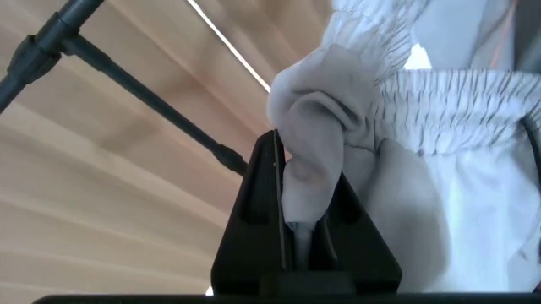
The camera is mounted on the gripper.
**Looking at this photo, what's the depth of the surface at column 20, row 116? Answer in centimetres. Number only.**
49.1

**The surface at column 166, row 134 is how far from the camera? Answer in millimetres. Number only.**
624

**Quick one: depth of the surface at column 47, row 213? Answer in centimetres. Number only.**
62.2

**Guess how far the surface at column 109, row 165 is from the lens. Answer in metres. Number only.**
0.618

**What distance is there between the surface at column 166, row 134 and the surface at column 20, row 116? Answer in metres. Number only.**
0.254

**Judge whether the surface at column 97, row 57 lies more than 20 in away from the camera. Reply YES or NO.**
NO

